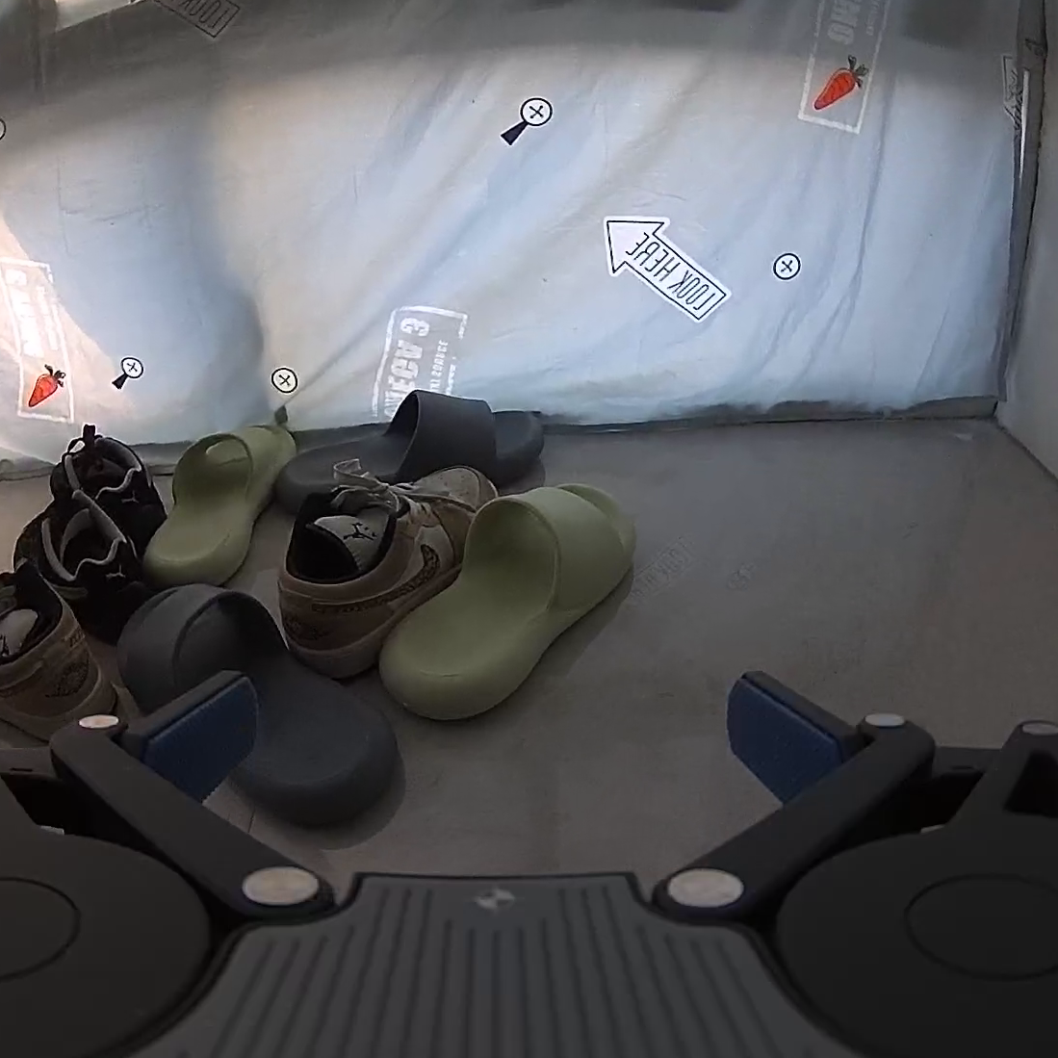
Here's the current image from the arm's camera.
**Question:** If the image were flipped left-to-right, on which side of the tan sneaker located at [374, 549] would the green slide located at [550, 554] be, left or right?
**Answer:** Left

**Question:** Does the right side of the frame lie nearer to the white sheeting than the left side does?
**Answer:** No

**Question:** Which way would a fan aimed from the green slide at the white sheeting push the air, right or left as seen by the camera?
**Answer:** Left

